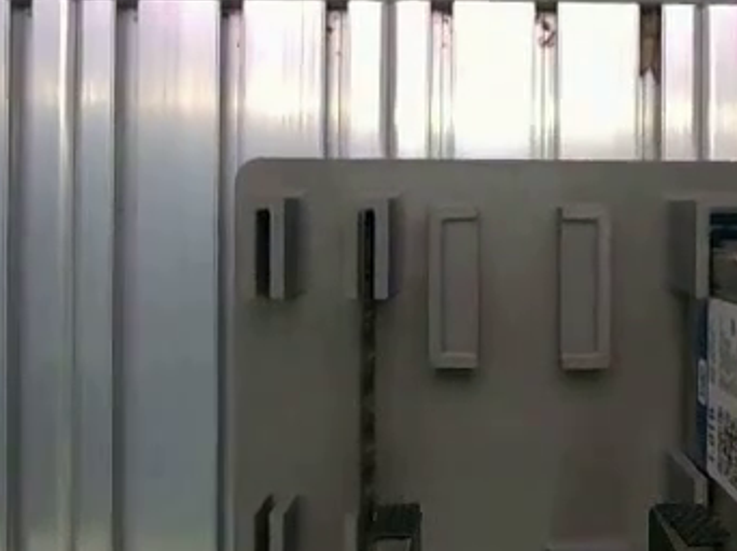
The z-distance from the camera to the shiny ribbed metal table at (18, 334) is 34.5 centimeters.
In this image, the depth of the surface at (520, 298) is roughly 31.2 centimeters.
From the lens, the surface at (658, 231) is about 30.5 centimeters away.
The distance between the lens and the surface at (669, 22) is 30.7 centimeters.
The estimated depth of the surface at (283, 453) from the camera is 32.8 centimeters.
Along the camera's viewing axis, the surface at (641, 300) is 30.6 centimeters out.
Seen from the camera, the surface at (350, 302) lies at a depth of 32.0 centimeters.
